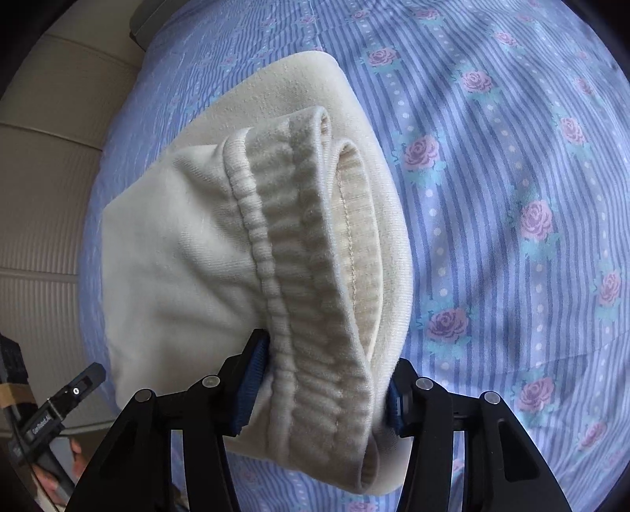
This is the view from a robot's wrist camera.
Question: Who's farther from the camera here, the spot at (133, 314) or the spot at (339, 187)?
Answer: the spot at (133, 314)

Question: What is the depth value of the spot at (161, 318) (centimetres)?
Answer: approximately 12.7 centimeters

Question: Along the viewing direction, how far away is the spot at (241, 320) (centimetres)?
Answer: approximately 10.5 centimeters

